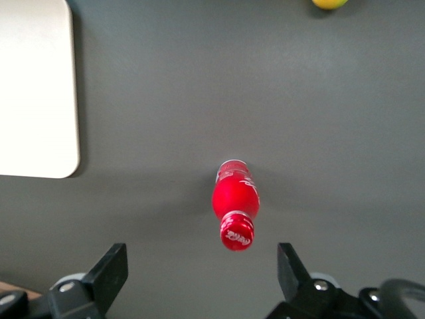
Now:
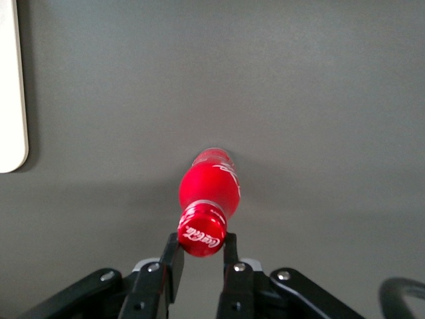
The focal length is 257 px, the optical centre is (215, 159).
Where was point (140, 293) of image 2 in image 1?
on the gripper
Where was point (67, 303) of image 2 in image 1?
on the gripper
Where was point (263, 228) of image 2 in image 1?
[276, 227]
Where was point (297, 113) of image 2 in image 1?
[307, 131]
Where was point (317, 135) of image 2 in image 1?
[324, 149]
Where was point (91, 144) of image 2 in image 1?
[131, 154]
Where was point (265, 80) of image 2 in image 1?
[280, 102]
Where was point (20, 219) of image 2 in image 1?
[72, 215]
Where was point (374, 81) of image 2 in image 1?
[376, 103]
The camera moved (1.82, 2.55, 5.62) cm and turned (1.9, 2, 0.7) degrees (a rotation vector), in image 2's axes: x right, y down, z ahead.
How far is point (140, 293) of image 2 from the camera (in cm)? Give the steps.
In image 1: it moves with the camera, so can't triangulate
Depth ≈ 9.2 cm
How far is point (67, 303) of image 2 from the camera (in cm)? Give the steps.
In image 1: it moves with the camera, so can't triangulate
Depth ≈ 8.9 cm
